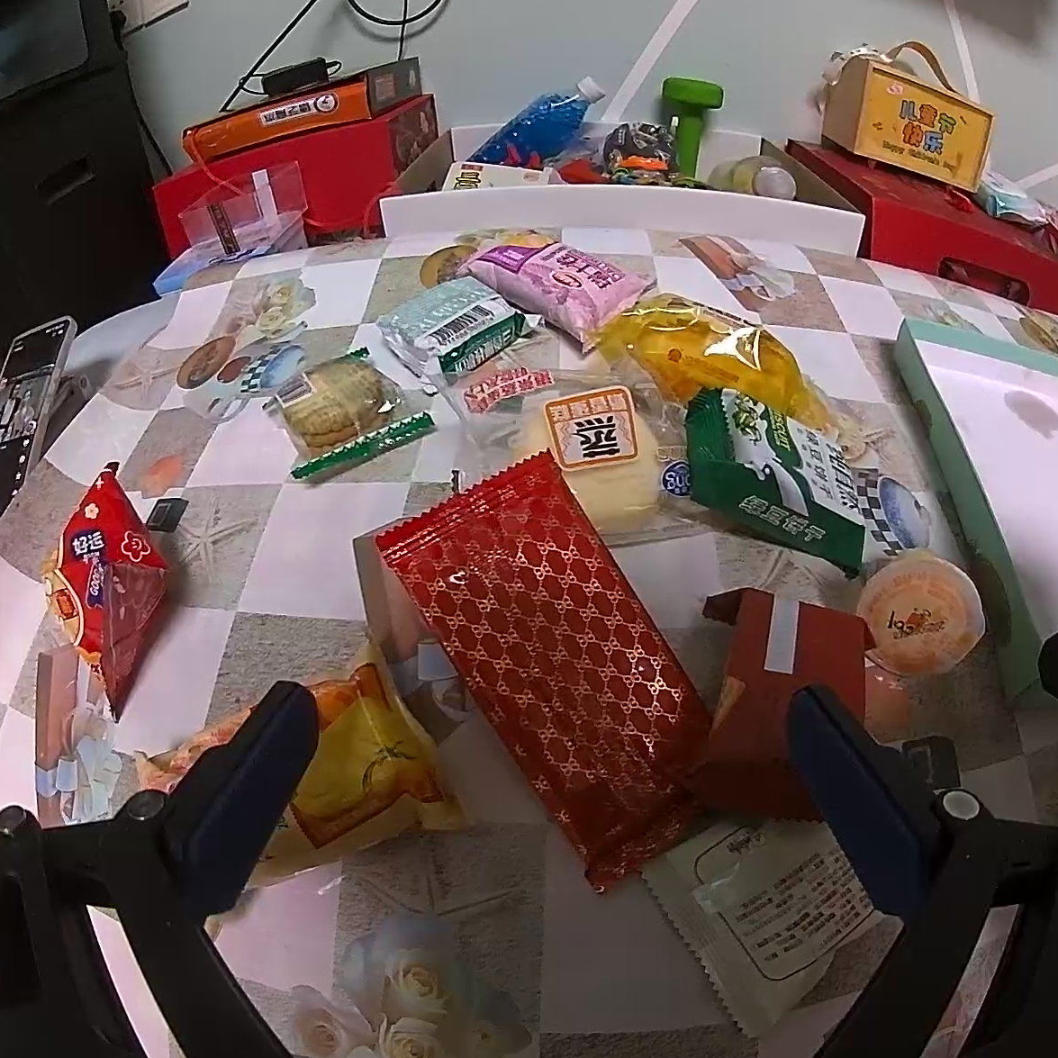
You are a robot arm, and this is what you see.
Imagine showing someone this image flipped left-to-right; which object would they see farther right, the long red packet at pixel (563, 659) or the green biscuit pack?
the long red packet
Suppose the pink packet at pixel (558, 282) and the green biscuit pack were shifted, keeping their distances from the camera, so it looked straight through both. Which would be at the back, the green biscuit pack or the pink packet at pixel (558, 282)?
the pink packet
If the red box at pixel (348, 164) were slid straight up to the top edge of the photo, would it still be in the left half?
yes
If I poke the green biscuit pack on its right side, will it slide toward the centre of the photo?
yes
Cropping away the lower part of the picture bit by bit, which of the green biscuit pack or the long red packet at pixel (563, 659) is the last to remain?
the green biscuit pack
